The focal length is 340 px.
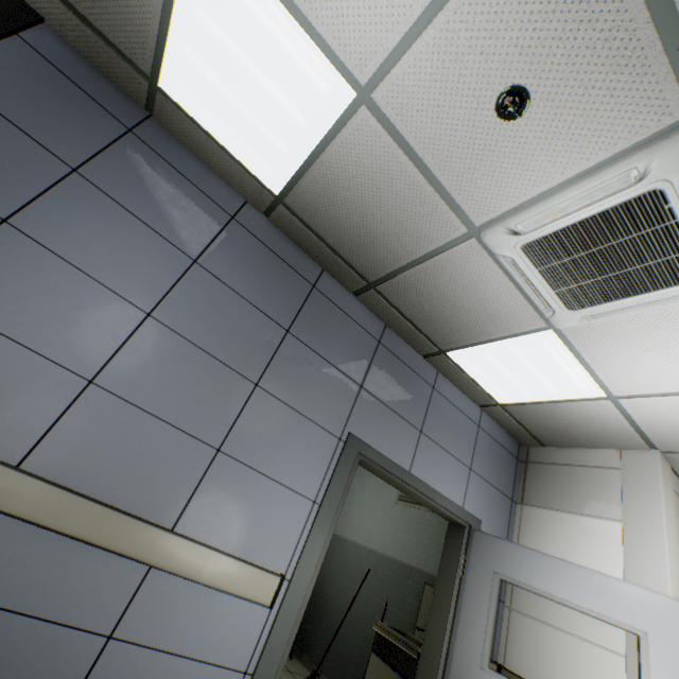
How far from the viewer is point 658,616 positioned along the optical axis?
8.00 ft

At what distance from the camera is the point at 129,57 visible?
207 cm

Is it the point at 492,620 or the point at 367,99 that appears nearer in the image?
the point at 367,99

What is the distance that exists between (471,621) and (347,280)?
10.0 feet

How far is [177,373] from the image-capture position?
2115 millimetres

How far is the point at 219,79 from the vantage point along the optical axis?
1965 mm

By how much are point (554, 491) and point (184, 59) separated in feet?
16.1

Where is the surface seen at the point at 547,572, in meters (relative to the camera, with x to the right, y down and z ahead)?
(1.73, 1.94, 2.82)

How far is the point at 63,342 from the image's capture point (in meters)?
1.82

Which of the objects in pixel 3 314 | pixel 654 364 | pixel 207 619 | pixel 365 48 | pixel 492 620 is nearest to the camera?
pixel 365 48

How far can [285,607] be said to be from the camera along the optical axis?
216cm

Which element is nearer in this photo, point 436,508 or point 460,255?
point 460,255

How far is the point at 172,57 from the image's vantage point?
1971mm

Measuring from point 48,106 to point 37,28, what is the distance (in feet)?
1.75

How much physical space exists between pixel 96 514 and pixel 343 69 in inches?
100

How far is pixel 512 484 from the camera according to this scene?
155 inches

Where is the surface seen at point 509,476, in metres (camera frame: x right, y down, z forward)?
(1.97, 1.59, 3.92)

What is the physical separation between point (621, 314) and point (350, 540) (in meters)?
4.89

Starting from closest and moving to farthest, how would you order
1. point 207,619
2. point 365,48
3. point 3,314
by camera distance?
point 365,48, point 3,314, point 207,619

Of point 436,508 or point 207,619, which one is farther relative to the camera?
point 436,508

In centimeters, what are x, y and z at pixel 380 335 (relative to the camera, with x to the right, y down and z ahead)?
(39, -4, 320)

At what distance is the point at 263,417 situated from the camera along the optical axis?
93.6 inches

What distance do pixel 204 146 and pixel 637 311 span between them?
3040mm
